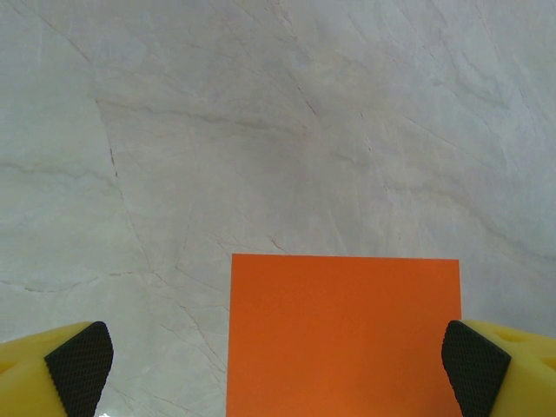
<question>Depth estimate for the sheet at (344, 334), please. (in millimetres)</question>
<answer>approx. 239 millimetres</answer>
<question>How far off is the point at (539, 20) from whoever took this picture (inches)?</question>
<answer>approx. 13.9 inches</answer>
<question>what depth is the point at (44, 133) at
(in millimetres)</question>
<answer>approx. 195 millimetres</answer>
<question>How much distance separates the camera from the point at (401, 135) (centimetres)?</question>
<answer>approx. 27.7 centimetres</answer>
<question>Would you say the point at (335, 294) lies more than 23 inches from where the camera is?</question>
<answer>no</answer>
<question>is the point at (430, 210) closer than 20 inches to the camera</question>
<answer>yes</answer>
